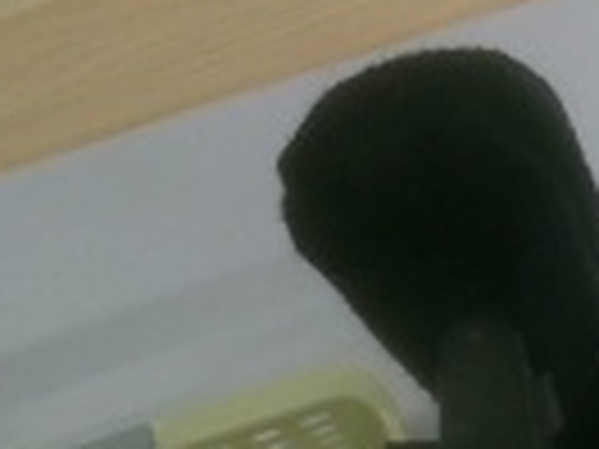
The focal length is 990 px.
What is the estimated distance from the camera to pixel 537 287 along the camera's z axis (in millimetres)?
113

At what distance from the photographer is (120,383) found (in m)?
0.372

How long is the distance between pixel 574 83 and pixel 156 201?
0.169m

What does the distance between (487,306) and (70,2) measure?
14.73 inches

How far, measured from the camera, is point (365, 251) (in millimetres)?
124

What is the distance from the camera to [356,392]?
0.895 ft

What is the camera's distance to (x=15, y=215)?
1.312 feet

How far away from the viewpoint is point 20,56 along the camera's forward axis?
0.450 meters

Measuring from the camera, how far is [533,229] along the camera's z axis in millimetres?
111

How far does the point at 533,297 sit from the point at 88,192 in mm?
306

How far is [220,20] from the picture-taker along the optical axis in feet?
1.458

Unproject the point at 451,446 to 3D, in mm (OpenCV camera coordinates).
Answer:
(13, 19, 81)

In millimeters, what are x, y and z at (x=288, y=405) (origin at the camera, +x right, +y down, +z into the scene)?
(-2, 51, 276)

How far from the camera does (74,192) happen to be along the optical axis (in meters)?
0.400

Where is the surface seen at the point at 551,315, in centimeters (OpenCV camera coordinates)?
(3.0, 1.1, 11.3)

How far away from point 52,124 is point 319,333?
5.98 inches
